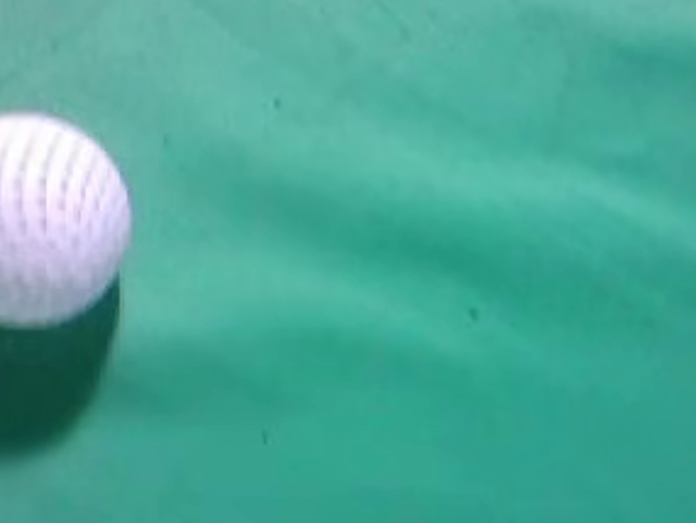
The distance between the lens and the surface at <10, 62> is 267 mm.
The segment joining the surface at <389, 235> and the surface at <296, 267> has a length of 22 mm.
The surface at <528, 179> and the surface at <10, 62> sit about 117 mm from each other.
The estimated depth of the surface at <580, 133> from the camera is 275 mm.
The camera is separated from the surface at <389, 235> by 266 mm.
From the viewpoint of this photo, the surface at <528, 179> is 272 mm away.
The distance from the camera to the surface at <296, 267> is 263 mm.
